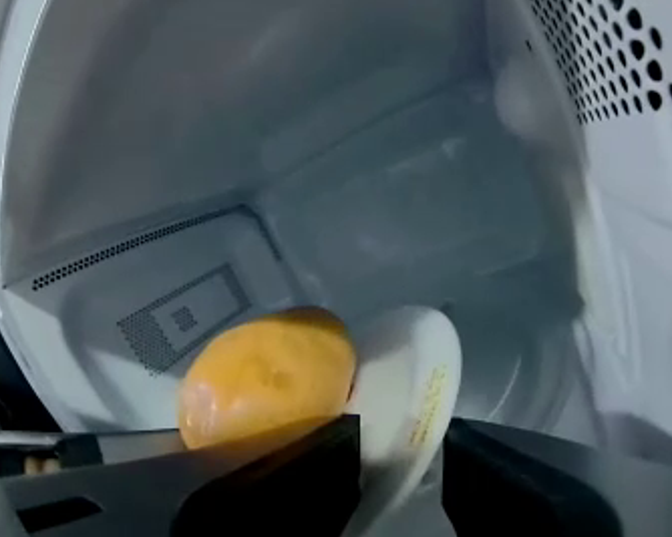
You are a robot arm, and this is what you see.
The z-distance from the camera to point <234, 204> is 33.6 cm.
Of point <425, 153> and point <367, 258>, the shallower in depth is point <425, 153>.
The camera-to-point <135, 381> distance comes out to 23.1 cm.
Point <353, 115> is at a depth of 23.6 cm.
